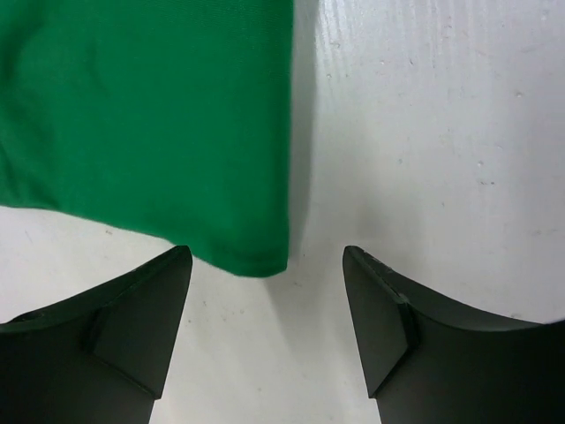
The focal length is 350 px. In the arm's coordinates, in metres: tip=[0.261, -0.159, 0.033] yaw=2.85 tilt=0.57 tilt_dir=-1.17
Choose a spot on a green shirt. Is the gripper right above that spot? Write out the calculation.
Green shirt: pixel (159, 115)
Spot straight below the gripper: (279, 237)
Error right in the picture ≈ -0.060 m
Error up in the picture ≈ 0.054 m
Picture right, in the arm's axes = (cos(yaw), sin(yaw)) = (cos(2.85), sin(2.85)) = (-0.958, 0.287)
Picture up, in the arm's axes = (-sin(yaw), cos(yaw)) = (-0.287, -0.958)
Move = error right · picture right + error up · picture up = -0.060 · (-0.958, 0.287) + 0.054 · (-0.287, -0.958) = (0.042, -0.069) m
New position = tip + move = (0.261, -0.159) + (0.042, -0.069) = (0.303, -0.228) m
Length of the move = √(0.042² + (-0.069)²) = 0.081 m
Lined up (within 0.02 m)? 0.081 ≥ 0.02, so no
